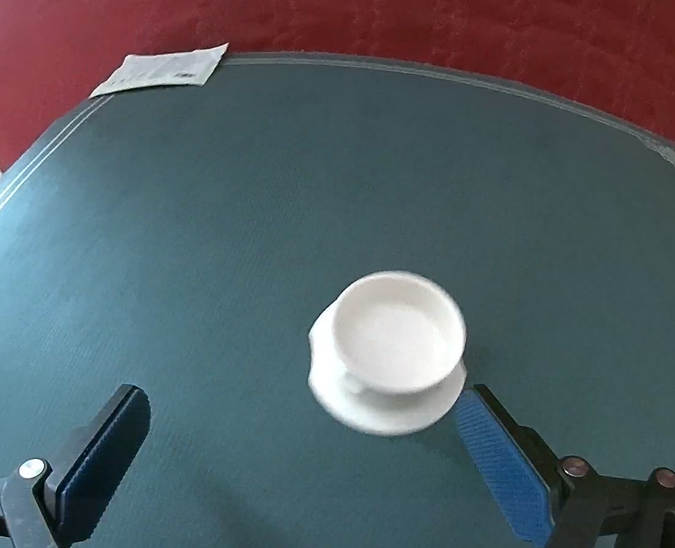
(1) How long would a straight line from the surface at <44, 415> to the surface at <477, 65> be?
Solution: It comes to 55.3 centimeters.
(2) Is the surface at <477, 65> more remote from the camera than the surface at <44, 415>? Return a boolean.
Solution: true
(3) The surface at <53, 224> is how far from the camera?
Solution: Around 19.9 centimeters.
